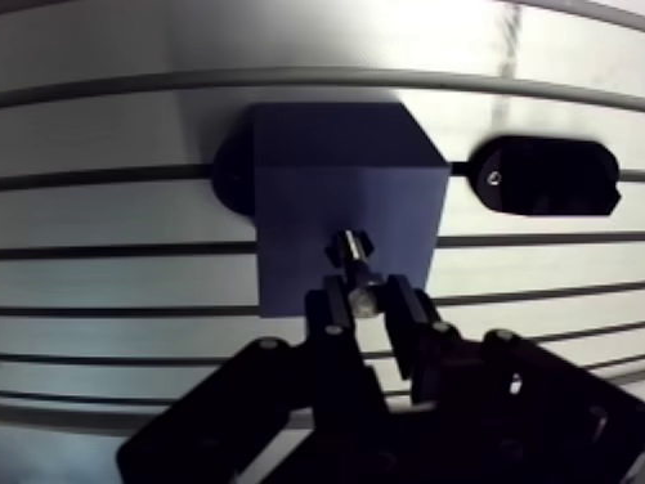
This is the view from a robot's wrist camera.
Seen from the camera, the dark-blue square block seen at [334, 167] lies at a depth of 17.8 cm.
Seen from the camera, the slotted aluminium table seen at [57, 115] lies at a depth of 21.7 cm.
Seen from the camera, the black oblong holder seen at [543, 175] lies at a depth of 24.4 cm.
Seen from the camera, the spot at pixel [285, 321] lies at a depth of 32.0 cm.
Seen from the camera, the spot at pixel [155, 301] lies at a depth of 29.7 cm.
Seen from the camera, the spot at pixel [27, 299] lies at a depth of 28.4 cm.
